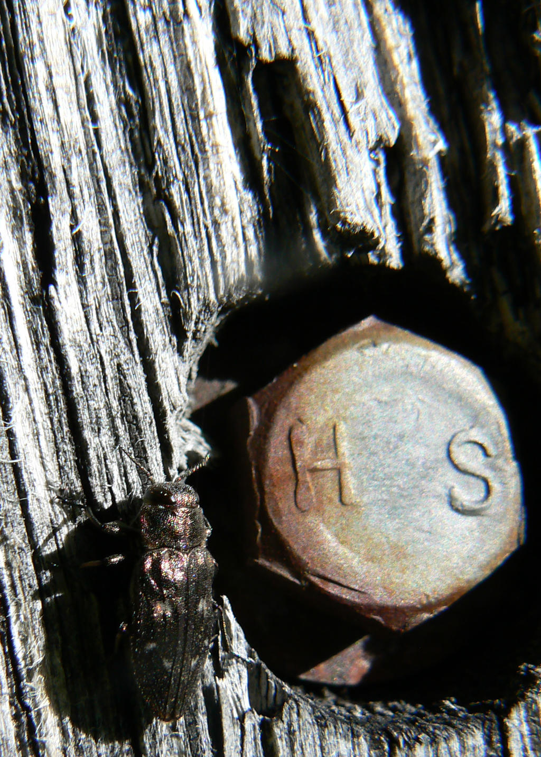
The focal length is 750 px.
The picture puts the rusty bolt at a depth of 0.040m.
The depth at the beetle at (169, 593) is 0.048m.
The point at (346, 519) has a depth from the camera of 0.040m.
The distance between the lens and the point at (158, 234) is 0.041m.
